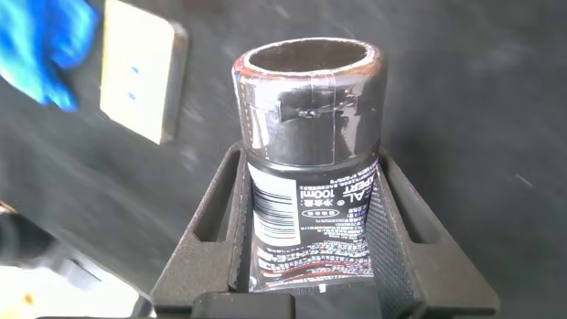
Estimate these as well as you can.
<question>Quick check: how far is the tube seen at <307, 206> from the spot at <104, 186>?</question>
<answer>31.3cm.</answer>
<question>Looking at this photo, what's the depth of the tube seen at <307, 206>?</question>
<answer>10.1cm.</answer>
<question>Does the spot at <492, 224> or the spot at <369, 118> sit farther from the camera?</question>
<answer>The spot at <492, 224>.</answer>
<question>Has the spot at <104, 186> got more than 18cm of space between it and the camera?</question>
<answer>Yes.</answer>
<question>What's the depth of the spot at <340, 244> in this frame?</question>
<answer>11.2cm.</answer>
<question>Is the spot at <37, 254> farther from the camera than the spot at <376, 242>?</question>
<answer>Yes.</answer>
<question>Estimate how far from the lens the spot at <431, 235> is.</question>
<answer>8.2cm.</answer>
